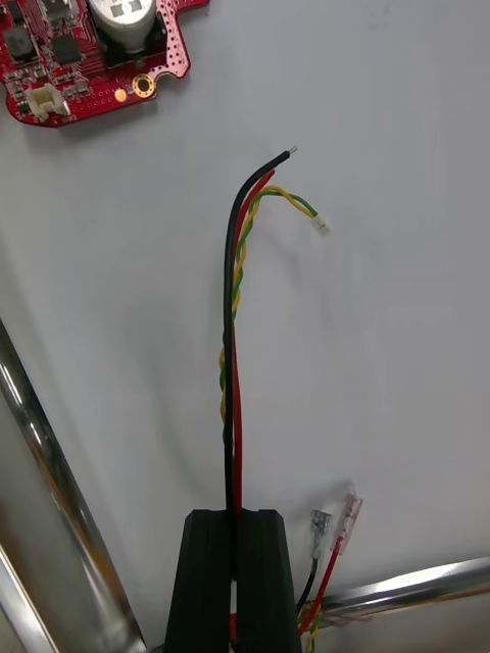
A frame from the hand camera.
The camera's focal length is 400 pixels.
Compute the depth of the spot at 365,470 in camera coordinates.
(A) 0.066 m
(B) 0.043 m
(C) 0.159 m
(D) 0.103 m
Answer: (C)
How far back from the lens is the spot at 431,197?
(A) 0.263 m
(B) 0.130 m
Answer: (B)
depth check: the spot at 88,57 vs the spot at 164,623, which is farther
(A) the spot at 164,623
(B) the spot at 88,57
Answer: (A)
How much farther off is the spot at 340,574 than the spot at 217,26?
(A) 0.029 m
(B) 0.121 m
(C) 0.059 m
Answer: (C)
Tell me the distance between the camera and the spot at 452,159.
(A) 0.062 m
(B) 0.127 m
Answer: (B)
